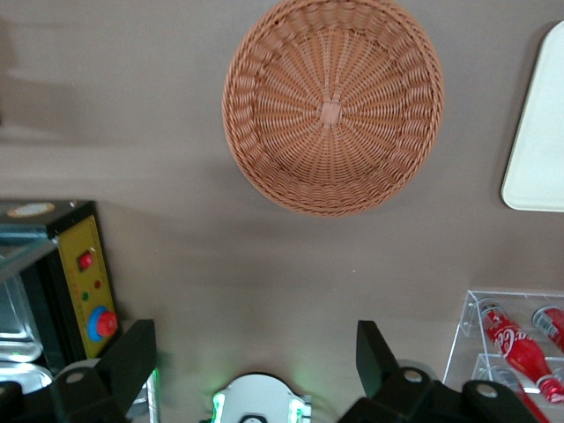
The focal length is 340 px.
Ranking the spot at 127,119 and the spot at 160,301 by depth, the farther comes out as the spot at 160,301.
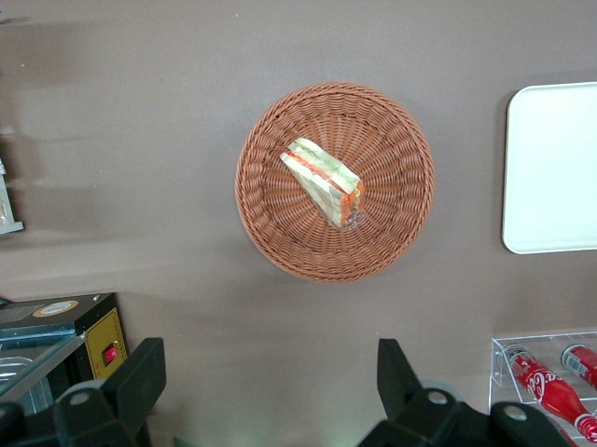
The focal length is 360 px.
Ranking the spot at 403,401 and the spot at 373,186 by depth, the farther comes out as the spot at 373,186.
